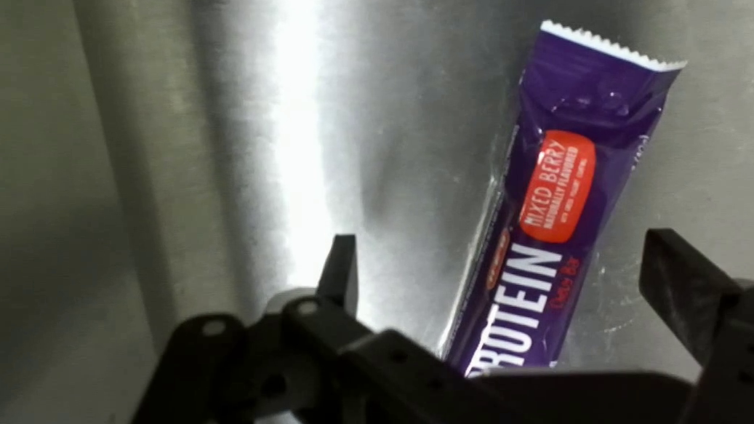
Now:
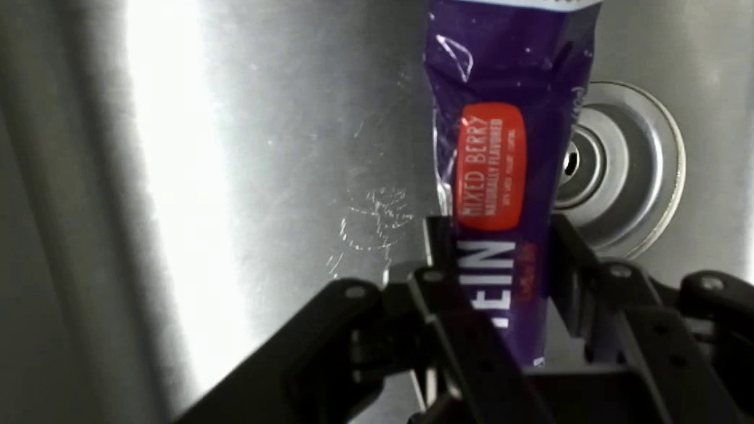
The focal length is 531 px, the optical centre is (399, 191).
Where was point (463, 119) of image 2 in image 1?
moved
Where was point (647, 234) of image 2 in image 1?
out of view
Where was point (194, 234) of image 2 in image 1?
hidden
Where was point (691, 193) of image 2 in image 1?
out of view
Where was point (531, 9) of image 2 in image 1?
moved
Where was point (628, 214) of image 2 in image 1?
out of view
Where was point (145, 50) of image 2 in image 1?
[295, 48]
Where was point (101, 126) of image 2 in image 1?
[231, 154]
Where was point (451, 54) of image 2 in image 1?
moved
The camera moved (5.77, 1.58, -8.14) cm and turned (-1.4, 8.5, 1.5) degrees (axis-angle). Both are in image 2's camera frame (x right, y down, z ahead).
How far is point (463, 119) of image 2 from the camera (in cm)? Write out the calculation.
Match in image 1: it moved, so can't triangulate
Estimated depth ≈ 14.1 cm
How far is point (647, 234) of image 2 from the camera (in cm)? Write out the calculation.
Match in image 1: out of view, so can't triangulate
Estimated depth ≈ 33.0 cm
